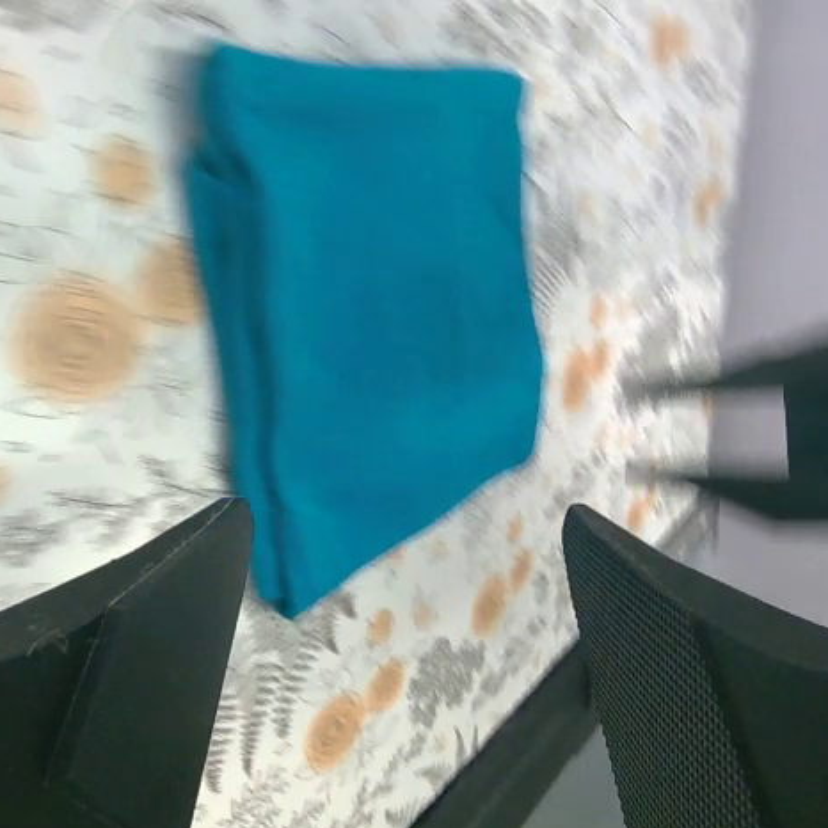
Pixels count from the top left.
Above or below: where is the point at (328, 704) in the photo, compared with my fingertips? Below
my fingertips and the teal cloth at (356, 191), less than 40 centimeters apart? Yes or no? Yes
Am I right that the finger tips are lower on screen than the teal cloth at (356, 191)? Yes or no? Yes
